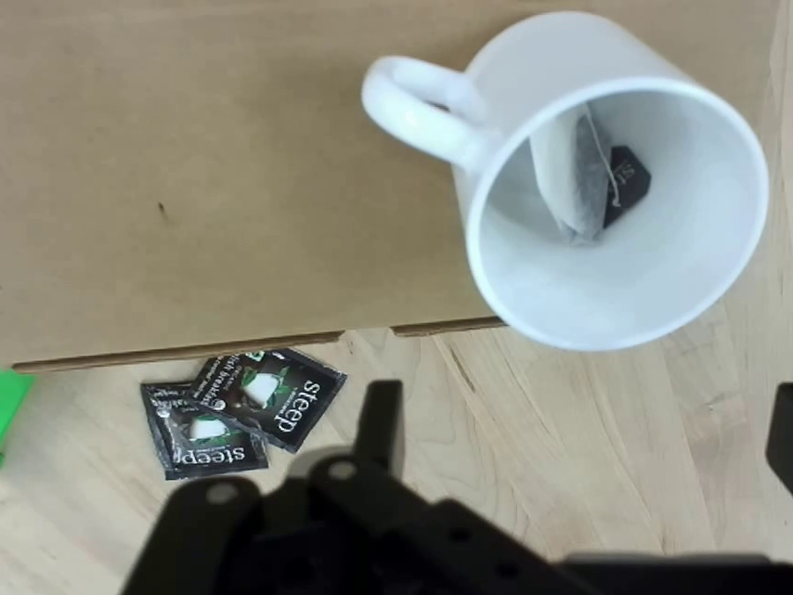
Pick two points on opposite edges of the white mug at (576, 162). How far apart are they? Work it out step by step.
Real size ≈ 6.5 cm
Endpoints: (465, 233), (700, 85)
Size in the image = sqrt((700 - 465)^2 + (233 - 85)^2) = 278 px
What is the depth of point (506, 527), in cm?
50.1
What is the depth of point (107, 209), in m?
0.255
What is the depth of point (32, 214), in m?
0.253
